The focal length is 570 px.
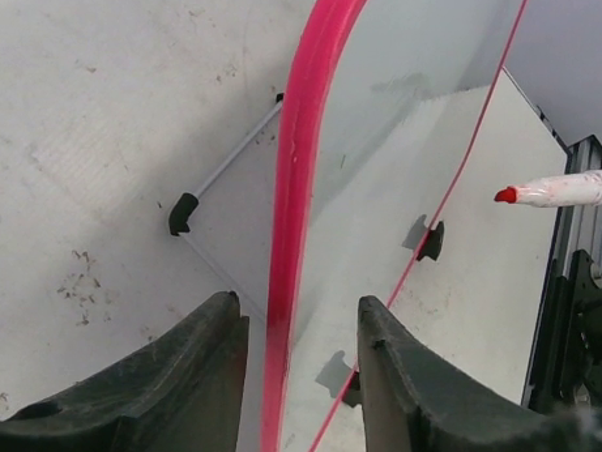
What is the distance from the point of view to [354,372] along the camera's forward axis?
0.370 metres

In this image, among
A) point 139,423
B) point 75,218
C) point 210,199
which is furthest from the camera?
point 210,199

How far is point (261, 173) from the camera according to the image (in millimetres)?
380

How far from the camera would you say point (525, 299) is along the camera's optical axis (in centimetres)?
54.4

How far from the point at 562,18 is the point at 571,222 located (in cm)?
24.6

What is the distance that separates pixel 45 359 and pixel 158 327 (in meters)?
0.059

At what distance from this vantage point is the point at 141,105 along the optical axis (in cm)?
33.6

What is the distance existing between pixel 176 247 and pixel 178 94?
99 millimetres

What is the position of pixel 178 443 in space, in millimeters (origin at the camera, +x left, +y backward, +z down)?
(18, -81, 32)

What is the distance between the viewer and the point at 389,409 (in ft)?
0.246

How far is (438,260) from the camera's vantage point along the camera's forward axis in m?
0.472

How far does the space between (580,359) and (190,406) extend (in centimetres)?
56.0

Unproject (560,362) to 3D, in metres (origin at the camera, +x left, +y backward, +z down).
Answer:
(-0.249, -0.530, 0.131)

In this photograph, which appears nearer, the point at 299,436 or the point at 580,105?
the point at 299,436

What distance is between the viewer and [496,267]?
0.527m

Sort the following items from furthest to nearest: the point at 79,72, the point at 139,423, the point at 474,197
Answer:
the point at 474,197, the point at 79,72, the point at 139,423

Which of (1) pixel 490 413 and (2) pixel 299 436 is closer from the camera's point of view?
(1) pixel 490 413

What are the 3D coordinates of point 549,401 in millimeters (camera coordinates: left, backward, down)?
(-227, -503, 160)

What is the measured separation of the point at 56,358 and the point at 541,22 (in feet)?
2.173

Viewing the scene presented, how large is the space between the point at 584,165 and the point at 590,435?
2.593 ft

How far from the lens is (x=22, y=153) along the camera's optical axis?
284 millimetres

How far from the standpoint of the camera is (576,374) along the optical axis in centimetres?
54.0

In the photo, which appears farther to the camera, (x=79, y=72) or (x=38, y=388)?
(x=79, y=72)
